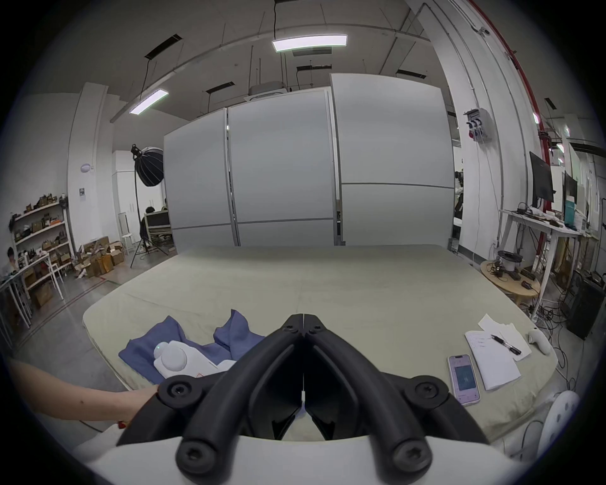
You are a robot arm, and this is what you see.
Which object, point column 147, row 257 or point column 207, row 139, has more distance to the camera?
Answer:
Point column 147, row 257
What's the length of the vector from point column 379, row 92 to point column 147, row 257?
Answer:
Approx. 441 centimeters
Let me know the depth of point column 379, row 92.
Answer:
Approx. 116 centimeters
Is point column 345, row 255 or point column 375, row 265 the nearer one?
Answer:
Point column 375, row 265
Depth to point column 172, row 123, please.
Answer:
Approx. 564 centimeters
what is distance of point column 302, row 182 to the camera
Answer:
Approx. 152 centimeters
